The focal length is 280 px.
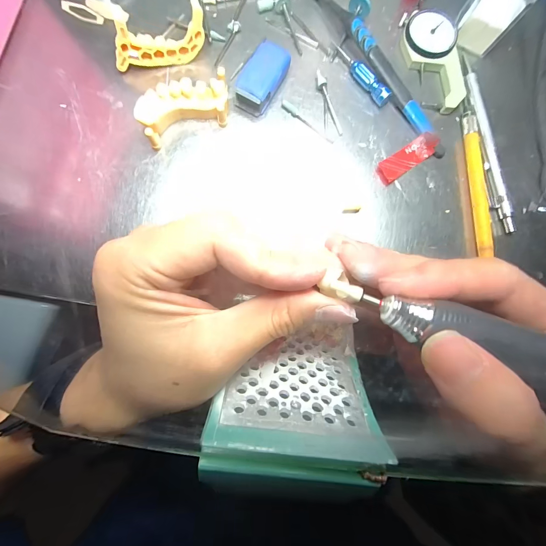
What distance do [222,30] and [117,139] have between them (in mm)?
111

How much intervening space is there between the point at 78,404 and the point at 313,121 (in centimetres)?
22.1

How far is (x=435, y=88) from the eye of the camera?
0.700ft

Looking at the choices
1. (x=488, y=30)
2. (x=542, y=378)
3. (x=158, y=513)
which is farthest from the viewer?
(x=158, y=513)

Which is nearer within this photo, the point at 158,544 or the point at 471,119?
the point at 471,119

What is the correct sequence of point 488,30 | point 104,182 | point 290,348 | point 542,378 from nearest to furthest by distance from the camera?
point 542,378, point 290,348, point 104,182, point 488,30

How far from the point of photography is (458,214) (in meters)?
0.20

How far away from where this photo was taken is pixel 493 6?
0.685 ft

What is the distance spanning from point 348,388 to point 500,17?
10.93 inches

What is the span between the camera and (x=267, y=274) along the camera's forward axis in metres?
0.10

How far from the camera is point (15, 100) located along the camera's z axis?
190mm

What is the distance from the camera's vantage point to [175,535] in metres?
0.24

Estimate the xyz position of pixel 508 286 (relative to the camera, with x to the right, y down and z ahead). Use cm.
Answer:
(8.6, 0.5, 10.4)

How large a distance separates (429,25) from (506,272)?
0.704ft

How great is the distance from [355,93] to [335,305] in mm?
180

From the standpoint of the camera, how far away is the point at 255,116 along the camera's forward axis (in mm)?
202

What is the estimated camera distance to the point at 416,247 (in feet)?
0.64

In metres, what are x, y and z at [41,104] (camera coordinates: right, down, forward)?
(-0.155, -0.113, 0.191)

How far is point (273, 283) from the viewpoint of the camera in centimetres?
10.3

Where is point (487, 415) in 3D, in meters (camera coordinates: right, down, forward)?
(0.065, 0.043, 0.087)

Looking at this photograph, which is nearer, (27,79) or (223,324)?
(223,324)

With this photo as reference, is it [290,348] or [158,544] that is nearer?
[290,348]

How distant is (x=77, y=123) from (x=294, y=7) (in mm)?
183
